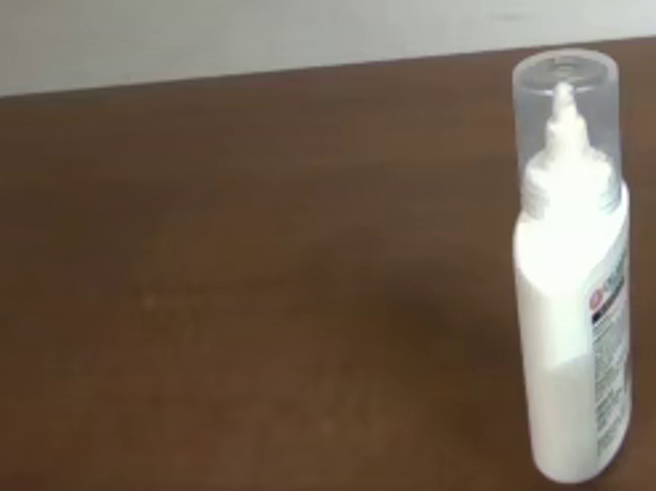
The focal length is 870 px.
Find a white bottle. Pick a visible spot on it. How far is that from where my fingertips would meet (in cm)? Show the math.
Where the fingertips would meet: at (377, 468), depth ≈ 9.5 cm
White bottle: at (572, 226), depth ≈ 24.5 cm
Ahead = object depth - fingertip depth = 24.5 - 9.5 = 15.0 cm
Right of the fingertips ≈ 5.4 cm
Down from the fingertips ≈ -1.6 cm
Straight-line distance = sqrt(ahead^2 + right^2 + down^2) = sqrt(15.0^2 + 5.4^2 + (-1.6)^2) = 16.0 cm
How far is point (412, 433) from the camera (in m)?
0.328
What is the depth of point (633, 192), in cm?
44.7
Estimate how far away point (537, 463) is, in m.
0.297
